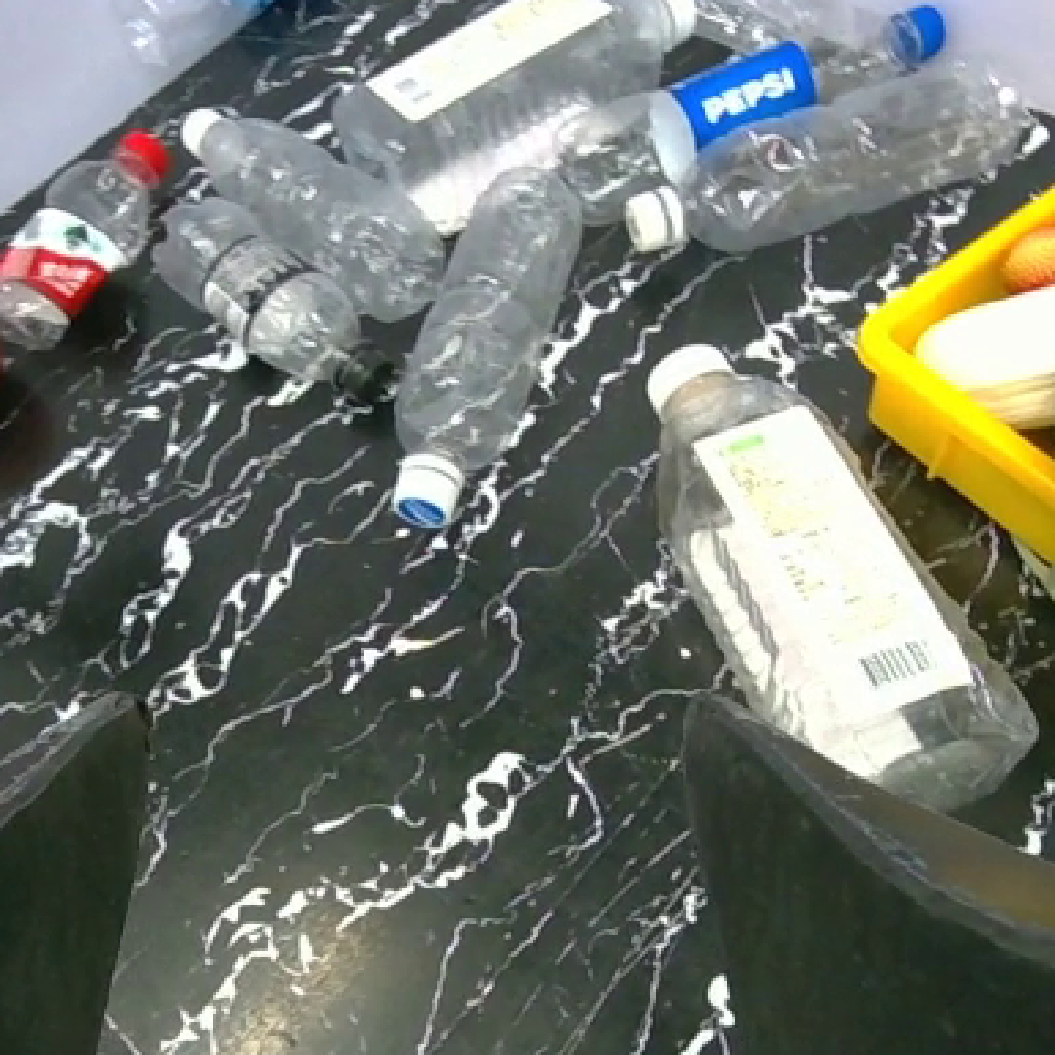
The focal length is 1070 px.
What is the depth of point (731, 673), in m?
0.485
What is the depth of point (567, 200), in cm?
59.0
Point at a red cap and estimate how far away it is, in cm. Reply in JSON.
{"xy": [138, 146], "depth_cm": 68.4}
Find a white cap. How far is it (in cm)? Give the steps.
Location: (430, 482)
Edge pixels: (415, 525), (438, 458)
Span in the image = √((438 - 415)² + (525 - 458)²) = 71 px
Real span ≈ 3.4 cm
Depth = focal length × real span / span in the image = 1070 × 3.4 / 71 = 51.2 cm
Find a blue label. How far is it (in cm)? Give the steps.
Location: (744, 91)
Edge pixels: (689, 115), (814, 67)
Span in the image = √((814 - 689)² + (115 - 67)²) = 134 px
Real span ≈ 7.5 cm
Depth = focal length × real span / span in the image = 1070 × 7.5 / 134 = 59.9 cm
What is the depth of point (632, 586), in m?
0.516
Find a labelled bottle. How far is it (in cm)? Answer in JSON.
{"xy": [848, 646], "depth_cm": 39.6}
